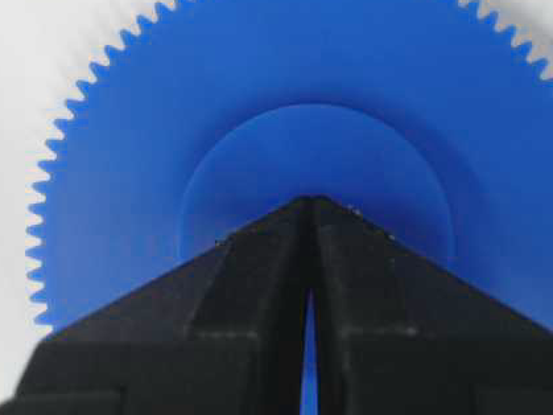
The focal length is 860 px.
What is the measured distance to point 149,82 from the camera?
0.177 meters

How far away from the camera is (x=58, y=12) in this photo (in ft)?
0.642

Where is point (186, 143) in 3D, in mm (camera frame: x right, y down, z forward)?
(-18, -13, 175)

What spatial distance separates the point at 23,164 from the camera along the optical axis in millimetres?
200

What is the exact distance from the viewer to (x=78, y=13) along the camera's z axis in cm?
19.5

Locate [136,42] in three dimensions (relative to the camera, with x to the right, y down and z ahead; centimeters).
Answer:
(-2.9, -3.4, 17.8)

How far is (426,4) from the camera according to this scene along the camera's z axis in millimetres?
172

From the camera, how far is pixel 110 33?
0.193 metres

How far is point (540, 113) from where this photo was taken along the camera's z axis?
0.562 ft

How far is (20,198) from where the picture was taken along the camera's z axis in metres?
0.201

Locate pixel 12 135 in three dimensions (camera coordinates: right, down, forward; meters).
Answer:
(-0.061, -0.017, 0.201)

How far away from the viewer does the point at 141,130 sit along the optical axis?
0.177 metres
